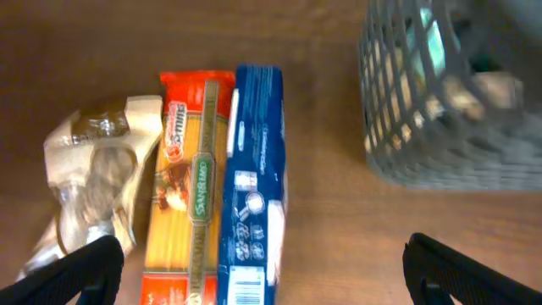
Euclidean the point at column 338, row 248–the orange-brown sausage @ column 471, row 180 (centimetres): Not found.
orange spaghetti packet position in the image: column 190, row 187
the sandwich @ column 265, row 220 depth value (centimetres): No sandwich in this image.
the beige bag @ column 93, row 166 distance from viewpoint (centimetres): 31.3
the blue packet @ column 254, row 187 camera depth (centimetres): 27.3
